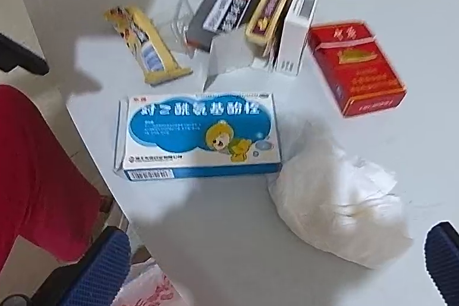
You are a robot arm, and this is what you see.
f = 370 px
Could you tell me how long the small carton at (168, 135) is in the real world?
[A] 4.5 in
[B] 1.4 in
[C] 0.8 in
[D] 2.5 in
A
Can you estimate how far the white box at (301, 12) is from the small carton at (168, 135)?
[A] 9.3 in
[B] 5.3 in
B
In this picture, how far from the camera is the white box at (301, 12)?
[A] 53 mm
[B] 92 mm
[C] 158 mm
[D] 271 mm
D
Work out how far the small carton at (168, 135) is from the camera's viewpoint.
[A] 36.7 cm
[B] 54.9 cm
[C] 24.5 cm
C
